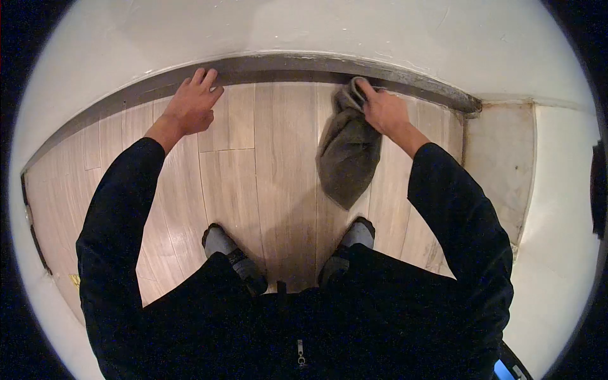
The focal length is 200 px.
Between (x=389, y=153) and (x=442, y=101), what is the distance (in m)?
0.273

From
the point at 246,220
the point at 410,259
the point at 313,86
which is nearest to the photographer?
the point at 313,86

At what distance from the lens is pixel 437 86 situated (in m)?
0.371

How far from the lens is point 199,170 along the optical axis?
1.466 feet

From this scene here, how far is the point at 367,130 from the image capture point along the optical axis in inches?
17.17

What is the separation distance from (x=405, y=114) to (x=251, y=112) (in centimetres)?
34.8

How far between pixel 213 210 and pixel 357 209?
0.390m

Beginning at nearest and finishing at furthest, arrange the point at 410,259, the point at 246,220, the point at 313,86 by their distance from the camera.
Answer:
the point at 313,86 < the point at 246,220 < the point at 410,259

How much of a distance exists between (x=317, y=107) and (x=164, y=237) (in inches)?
23.15

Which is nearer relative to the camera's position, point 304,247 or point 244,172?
point 244,172

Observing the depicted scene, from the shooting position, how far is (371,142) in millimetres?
447

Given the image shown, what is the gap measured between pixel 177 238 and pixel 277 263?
1.033 ft

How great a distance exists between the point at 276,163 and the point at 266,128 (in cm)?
8.7

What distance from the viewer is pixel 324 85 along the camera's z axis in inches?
17.07

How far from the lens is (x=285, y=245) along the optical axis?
1.729 ft

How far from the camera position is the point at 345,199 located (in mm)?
511

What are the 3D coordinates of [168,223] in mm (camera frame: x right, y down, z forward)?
(-416, 100, 470)

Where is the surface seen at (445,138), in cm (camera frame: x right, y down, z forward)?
(45.0, -16.8, 50.4)

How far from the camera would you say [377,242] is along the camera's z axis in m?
0.570

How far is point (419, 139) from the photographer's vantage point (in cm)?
31.1

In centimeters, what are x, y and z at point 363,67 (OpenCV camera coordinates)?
(12.4, -26.9, 35.7)
